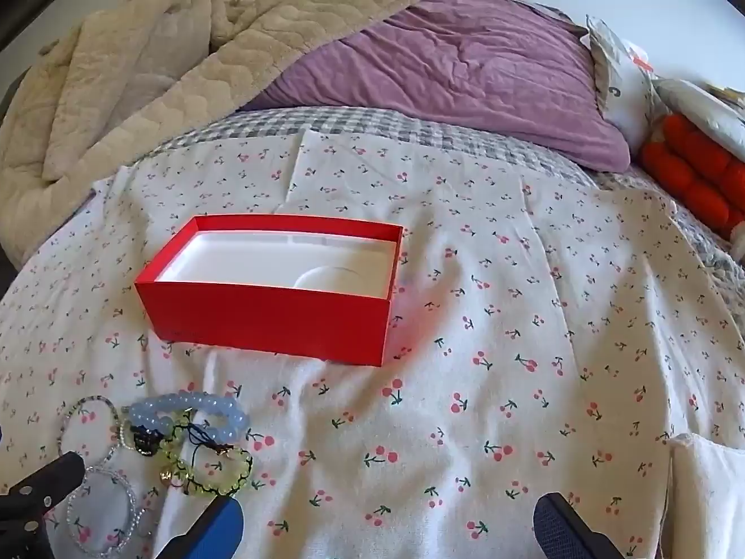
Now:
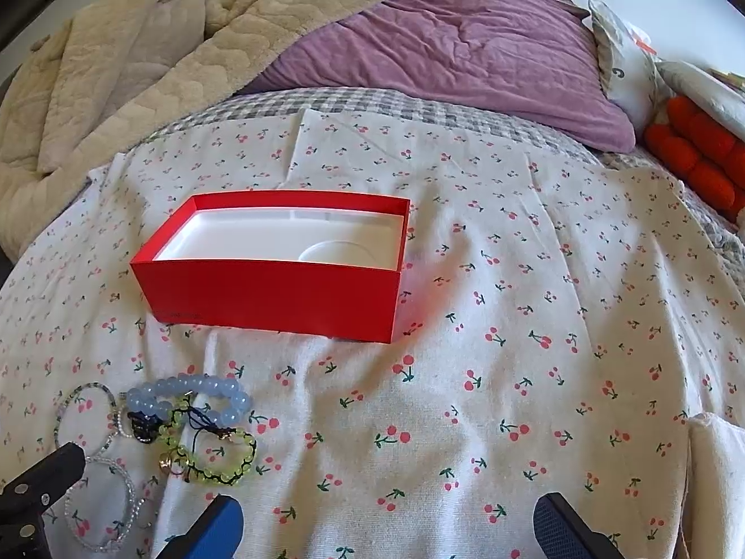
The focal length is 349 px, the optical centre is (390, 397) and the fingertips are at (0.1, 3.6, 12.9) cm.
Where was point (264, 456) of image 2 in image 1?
[259, 472]
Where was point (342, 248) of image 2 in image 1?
[337, 274]
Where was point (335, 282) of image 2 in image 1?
[329, 308]
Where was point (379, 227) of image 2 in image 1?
[373, 253]
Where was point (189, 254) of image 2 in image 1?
[191, 275]
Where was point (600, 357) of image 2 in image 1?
[585, 379]
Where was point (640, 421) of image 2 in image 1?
[622, 442]
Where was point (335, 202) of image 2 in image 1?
[331, 227]
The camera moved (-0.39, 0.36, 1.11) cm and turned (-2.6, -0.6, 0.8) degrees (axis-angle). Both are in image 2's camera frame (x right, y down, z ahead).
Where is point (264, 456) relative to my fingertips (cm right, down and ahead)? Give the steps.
Same point in image 1: (259, 472)
Lens distortion: small
With the camera's turn undone = (259, 472) rotated by (2.6, 0.6, -0.8) degrees = (265, 457)
Disparity in x = 265 - 264 = 1 px, too small to triangulate
Estimated depth ≈ 18.2 cm
Right of the camera ≈ -7.0 cm
Down from the camera ≈ 3.2 cm
From the fingertips = (right, down, depth) - fingertips = (-7.0, 3.2, 18.2) - (0.1, 3.6, 12.9) = (-7.1, -0.4, 5.3) cm
If I closed now, would that point be between the fingertips? no
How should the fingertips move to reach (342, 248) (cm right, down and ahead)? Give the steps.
Same point in image 1: (337, 274)
Lens distortion: small
With the camera's turn undone = (337, 274) rotated by (2.6, 0.6, -0.8) degrees = (338, 257)
Disparity in y = 257 - 248 = 9 px, too small to triangulate
Estimated depth ≈ 21.4 cm
Right of the camera ≈ -3.1 cm
Down from the camera ≈ -9.8 cm
From the fingertips = (right, down, depth) - fingertips = (-3.1, -9.8, 21.4) - (0.1, 3.6, 12.9) = (-3.2, -13.4, 8.5) cm
If I closed now, would that point be between the fingertips? no
